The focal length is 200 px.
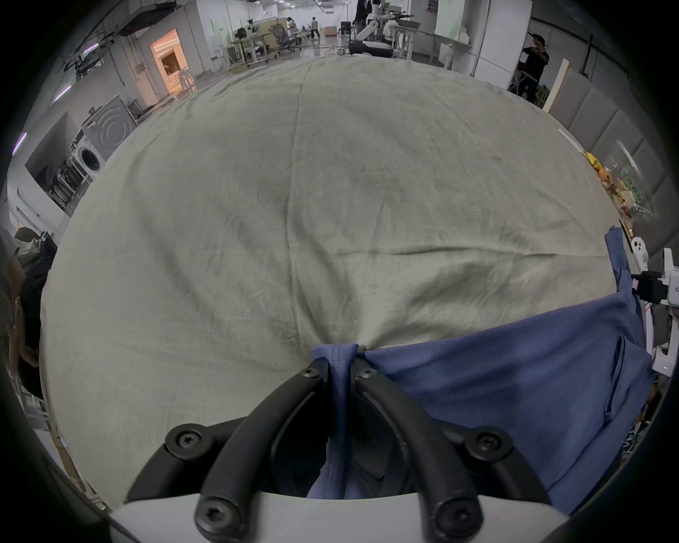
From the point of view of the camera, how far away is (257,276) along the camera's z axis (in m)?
0.112

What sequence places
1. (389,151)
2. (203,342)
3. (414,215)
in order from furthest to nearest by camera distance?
1. (389,151)
2. (414,215)
3. (203,342)

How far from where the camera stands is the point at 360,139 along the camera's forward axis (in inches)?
6.36

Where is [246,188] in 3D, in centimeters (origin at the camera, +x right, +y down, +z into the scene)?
(-7.4, -6.7, 14.0)

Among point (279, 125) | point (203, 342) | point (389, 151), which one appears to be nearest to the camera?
point (203, 342)

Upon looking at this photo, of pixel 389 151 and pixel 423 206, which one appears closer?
pixel 423 206

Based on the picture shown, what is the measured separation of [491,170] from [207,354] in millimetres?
286

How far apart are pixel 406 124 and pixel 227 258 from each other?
22.1 cm

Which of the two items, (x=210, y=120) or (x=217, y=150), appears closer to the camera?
(x=217, y=150)

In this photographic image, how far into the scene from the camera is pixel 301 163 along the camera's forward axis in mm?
149

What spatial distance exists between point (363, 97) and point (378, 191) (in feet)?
0.660

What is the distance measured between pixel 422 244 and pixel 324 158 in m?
0.105

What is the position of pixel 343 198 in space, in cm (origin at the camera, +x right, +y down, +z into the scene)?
(0.3, -5.0, 13.2)

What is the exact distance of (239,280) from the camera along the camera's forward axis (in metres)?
0.111

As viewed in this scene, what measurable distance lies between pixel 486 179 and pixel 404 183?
0.092 metres

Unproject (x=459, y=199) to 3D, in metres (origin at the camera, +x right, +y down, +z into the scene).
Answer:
(0.093, -0.057, 0.133)

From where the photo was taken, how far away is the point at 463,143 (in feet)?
0.549

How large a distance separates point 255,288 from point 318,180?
0.090 m

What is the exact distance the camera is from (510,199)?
0.448 ft

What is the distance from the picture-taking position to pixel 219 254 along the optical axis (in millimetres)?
118

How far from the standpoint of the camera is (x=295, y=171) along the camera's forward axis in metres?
0.144

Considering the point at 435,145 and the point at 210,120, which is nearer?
the point at 435,145

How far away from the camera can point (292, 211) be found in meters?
0.129
